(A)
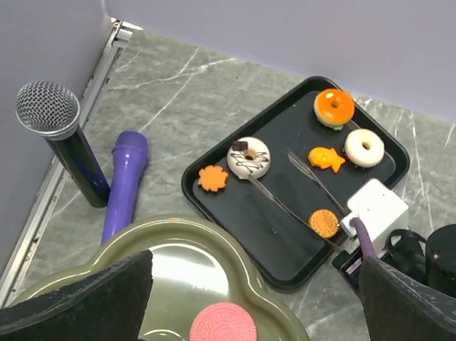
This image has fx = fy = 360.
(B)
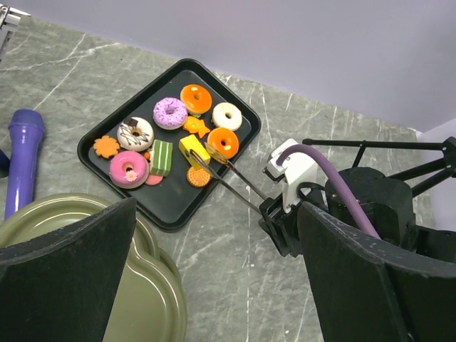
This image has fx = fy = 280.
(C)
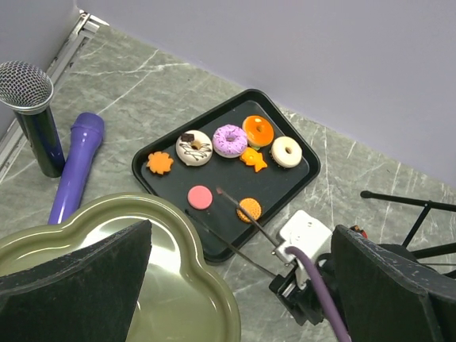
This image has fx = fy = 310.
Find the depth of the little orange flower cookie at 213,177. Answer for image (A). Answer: 54.2 cm
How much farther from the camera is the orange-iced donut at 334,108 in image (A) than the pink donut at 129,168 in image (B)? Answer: 11.0 cm
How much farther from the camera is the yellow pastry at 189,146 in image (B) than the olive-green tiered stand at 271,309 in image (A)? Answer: 31.2 cm
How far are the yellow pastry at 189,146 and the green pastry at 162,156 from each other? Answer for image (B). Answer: 5.9 cm
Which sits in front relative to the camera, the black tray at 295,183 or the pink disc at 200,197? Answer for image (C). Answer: the pink disc
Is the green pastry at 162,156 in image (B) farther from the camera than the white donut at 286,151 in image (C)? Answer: no
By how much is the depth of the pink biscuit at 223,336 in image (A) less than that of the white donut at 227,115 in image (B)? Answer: 39.2 cm
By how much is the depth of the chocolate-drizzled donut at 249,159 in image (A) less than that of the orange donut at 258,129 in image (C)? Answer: 8.9 cm
